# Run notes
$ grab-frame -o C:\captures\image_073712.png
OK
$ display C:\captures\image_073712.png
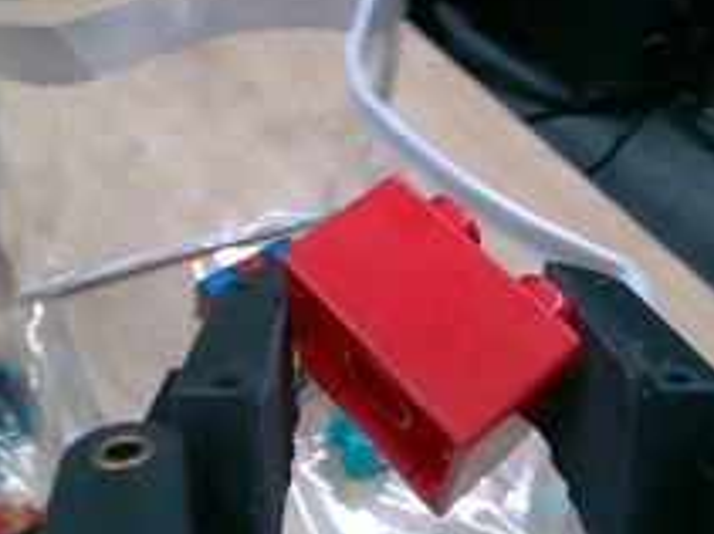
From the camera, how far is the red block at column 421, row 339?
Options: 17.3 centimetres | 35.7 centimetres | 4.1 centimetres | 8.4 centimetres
8.4 centimetres
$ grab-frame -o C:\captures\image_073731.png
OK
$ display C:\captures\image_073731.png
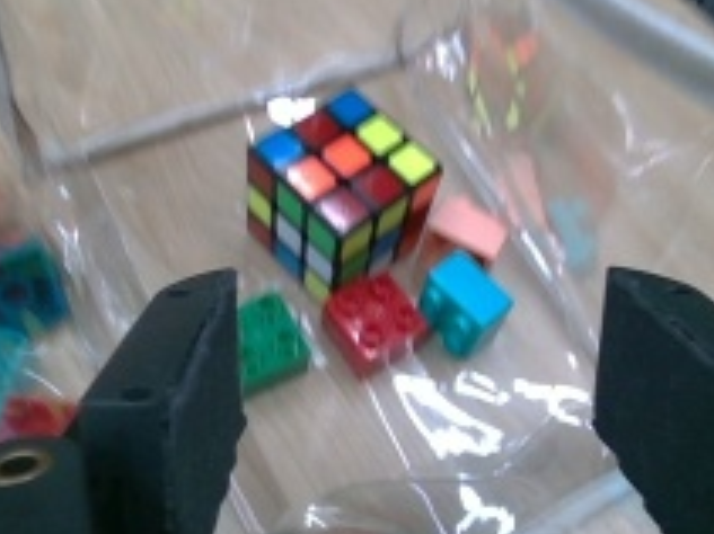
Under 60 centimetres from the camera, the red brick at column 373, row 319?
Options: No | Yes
Yes
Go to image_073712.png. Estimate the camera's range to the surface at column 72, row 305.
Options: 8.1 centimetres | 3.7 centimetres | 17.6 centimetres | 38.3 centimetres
38.3 centimetres
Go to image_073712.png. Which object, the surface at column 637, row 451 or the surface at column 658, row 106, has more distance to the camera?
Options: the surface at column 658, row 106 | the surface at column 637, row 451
the surface at column 658, row 106
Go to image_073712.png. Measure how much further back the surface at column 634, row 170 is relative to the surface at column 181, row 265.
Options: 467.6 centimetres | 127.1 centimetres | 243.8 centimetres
127.1 centimetres
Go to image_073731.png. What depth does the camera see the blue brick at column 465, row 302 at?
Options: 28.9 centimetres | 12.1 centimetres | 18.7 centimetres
28.9 centimetres
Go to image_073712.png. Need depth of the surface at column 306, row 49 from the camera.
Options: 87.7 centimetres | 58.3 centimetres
58.3 centimetres
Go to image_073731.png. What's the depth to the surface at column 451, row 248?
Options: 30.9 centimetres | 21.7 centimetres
30.9 centimetres
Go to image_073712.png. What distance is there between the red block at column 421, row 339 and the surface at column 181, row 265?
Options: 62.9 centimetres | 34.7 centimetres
34.7 centimetres
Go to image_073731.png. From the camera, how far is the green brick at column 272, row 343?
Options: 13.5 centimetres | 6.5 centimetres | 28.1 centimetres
28.1 centimetres
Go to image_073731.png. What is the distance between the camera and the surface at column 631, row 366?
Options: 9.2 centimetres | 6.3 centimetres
9.2 centimetres
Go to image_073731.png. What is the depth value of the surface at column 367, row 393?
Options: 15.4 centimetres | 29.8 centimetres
29.8 centimetres
